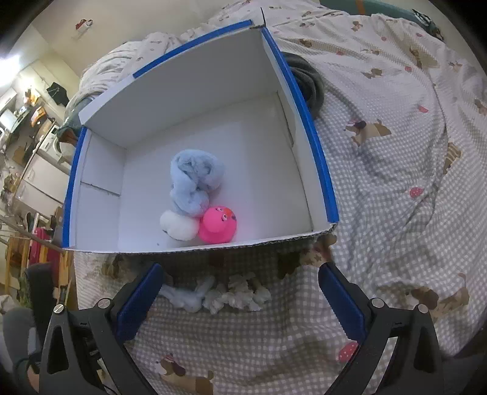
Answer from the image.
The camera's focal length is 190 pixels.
Relative to the camera, what is the 3D location of the white ball? Give three values in centimeters along the axes x right, y forward, z up.
=> -6.7, 19.0, -1.5
Compute the position of the pink rubber duck relative to the camera in centimeters. Axis convention: x right, y forward, z up.
=> -2.6, 19.8, -1.5
Tell me the coordinates of the light blue fluffy toy in the camera's frame of reference, where the axes are x right, y forward, z up, in centimeters.
=> -5.2, 20.2, 3.4
